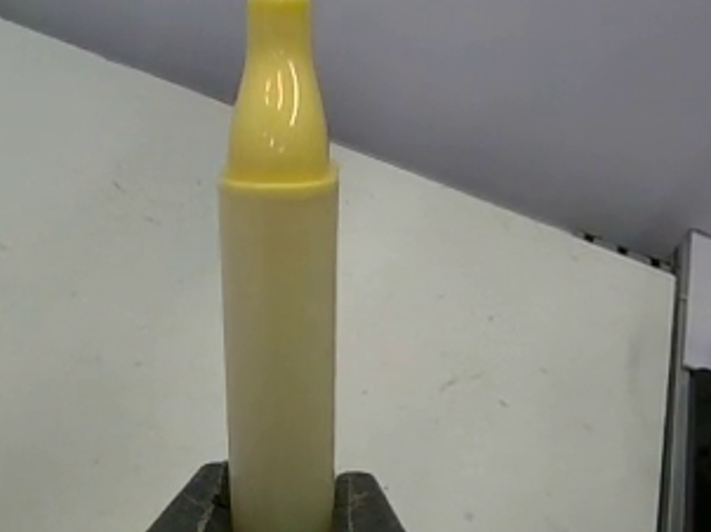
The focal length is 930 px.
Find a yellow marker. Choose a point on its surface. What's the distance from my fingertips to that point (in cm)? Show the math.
Where the fingertips would meet: pixel (290, 491), depth ≈ 14.9 cm
Yellow marker: pixel (281, 173), depth ≈ 10.4 cm
Forward = object depth - fingertip depth = 10.4 - 14.9 = -4.5 cm
Right of the fingertips ≈ 0.1 cm
Down from the fingertips ≈ -4.1 cm
Distance = √(forward² + right² + down²) = √((-4.5)² + 0.1² + (-4.1)²) = 6.1 cm
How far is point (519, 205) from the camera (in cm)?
80.6
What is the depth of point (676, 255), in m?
0.778
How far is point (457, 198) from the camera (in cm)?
74.6
